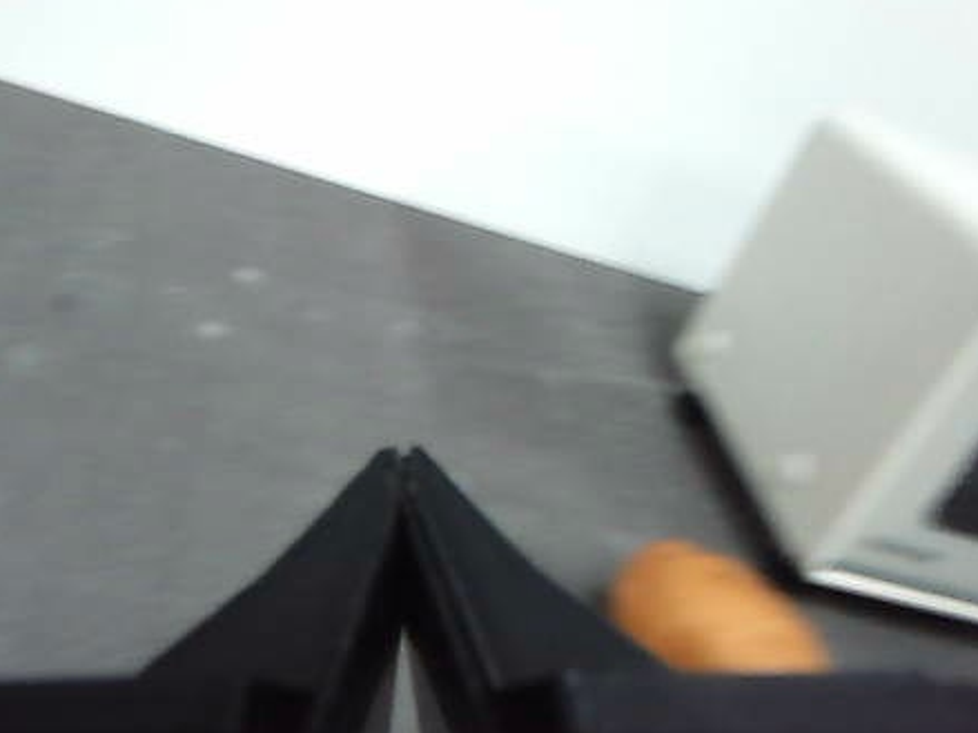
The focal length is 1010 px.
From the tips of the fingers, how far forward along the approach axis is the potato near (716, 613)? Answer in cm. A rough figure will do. Approximately 22 centimeters.
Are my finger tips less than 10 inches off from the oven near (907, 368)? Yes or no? no
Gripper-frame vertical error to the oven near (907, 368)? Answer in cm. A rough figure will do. The gripper's vertical error to the oven near (907, 368), expressed in its own frame, is 13 centimeters down.
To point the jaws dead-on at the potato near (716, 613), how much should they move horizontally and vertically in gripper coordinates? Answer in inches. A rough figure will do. It's 5 inches to the right and 8 inches down in the gripper's frame.
